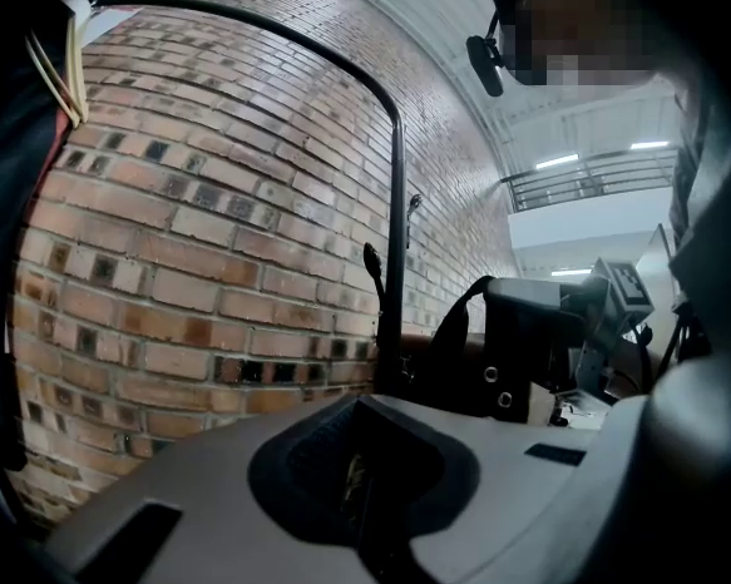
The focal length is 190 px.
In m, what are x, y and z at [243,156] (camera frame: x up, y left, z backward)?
(0.294, 0.255, -0.313)

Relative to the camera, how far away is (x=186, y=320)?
24.5cm

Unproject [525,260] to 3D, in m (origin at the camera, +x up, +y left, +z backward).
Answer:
(0.622, -2.999, -2.950)

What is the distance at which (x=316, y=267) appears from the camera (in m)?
0.419

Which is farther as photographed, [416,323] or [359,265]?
[416,323]

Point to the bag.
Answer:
(522, 345)

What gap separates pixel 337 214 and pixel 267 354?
36.8 cm

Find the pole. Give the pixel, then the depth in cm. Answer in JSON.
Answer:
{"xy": [395, 229], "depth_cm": 24.9}

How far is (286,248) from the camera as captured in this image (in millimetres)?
375

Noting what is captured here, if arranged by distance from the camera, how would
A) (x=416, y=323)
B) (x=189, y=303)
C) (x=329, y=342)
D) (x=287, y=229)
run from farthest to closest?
(x=416, y=323)
(x=329, y=342)
(x=287, y=229)
(x=189, y=303)

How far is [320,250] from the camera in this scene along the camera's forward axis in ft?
1.406

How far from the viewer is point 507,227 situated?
2538 millimetres

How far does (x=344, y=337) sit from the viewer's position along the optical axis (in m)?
0.456

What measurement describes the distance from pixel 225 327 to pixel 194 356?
0.075 metres

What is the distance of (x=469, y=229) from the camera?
114.1 cm

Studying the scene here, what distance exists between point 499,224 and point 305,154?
8.130ft

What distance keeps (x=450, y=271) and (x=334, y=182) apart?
2.225 ft

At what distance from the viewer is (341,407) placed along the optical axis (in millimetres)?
92

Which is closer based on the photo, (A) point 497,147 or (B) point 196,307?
(B) point 196,307
